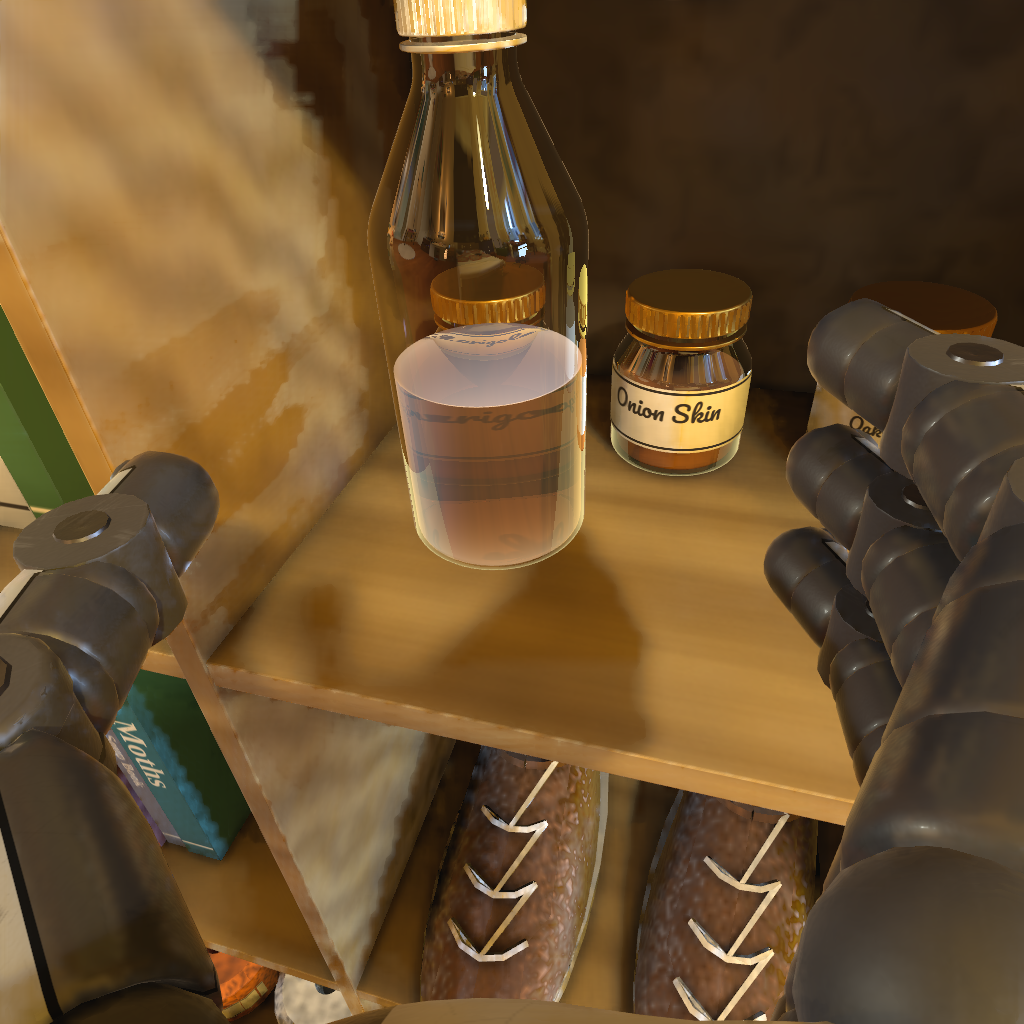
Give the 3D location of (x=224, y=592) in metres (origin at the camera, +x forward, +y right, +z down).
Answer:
(0.257, -0.102, 0.029)

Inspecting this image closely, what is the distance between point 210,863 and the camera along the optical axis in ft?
1.62

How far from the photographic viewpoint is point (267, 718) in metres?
0.30

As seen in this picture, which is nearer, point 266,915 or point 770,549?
point 770,549

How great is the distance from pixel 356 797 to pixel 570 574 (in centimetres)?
20.3

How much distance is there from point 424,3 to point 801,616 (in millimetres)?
176

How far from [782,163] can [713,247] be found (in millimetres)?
46

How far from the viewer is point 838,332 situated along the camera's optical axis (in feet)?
0.37

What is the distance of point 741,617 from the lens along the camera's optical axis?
256 mm

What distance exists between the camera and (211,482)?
0.439 ft

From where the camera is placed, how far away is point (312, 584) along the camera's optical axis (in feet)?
0.92

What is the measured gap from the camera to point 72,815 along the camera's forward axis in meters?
0.07

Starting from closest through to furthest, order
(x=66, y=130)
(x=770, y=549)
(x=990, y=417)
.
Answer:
(x=990, y=417)
(x=770, y=549)
(x=66, y=130)

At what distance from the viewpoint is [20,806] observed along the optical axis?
0.07m

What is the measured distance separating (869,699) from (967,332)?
205mm

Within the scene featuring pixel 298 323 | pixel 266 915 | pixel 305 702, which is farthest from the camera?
pixel 266 915

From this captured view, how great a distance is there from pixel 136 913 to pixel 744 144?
0.35 m

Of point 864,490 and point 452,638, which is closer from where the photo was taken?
point 864,490

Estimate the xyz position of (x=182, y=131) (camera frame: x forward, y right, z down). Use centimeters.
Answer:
(21.0, -9.6, -11.0)

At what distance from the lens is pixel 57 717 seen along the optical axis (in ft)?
0.28

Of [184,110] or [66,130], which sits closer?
[66,130]

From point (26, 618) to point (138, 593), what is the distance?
1.5 centimetres

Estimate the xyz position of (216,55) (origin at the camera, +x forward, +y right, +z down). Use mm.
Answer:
(219, -89, -138)
